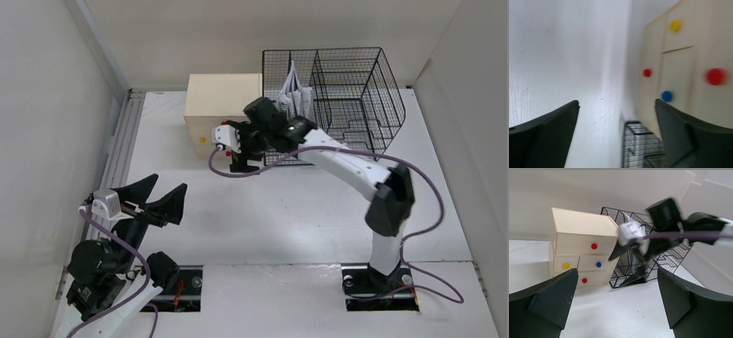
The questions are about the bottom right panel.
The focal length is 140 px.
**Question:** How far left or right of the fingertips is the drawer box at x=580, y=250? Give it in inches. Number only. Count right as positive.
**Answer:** -4.8

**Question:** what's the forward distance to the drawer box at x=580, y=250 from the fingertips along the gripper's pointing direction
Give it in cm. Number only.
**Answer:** 20.2

